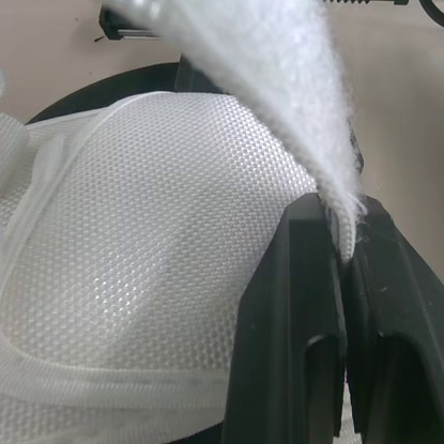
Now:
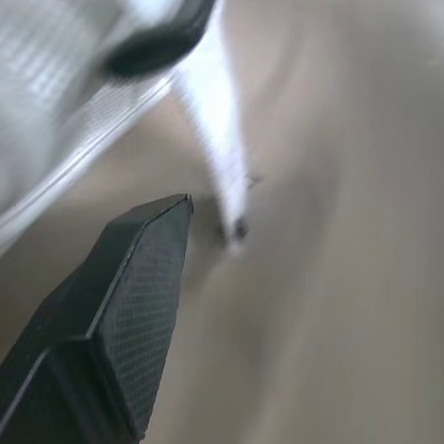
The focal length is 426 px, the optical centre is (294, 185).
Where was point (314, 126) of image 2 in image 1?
[401, 227]
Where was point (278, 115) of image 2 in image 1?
hidden
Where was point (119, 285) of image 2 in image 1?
on the gripper
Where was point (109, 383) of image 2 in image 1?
on the gripper
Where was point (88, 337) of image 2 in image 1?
on the gripper
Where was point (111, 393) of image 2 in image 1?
on the gripper
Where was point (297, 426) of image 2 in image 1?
out of view
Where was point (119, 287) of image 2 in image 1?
on the gripper
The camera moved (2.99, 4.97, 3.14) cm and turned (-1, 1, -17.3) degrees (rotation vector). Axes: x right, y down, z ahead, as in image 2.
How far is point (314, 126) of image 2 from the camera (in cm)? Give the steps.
Same point in image 1: (401, 227)
Lens distortion: small
Corrected for the turn = (401, 227) rotated by (1, -1, 17.3) degrees = (377, 248)
Parallax in y = 248 - 126 = 122 px
Pixels from centre = 248 - 185 = 63 px
Depth = (focal length × move down - pixels from centre × move ahead) / parallax = (426 × 4.97 - 63 × 3.14) / 122 = (2117.22 - 197.82) / 122 = 1919.4 / 122 = 15.7 cm
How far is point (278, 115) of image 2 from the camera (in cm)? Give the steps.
Same point in image 1: hidden, so can't triangulate
Estimated depth ≈ 15.2 cm
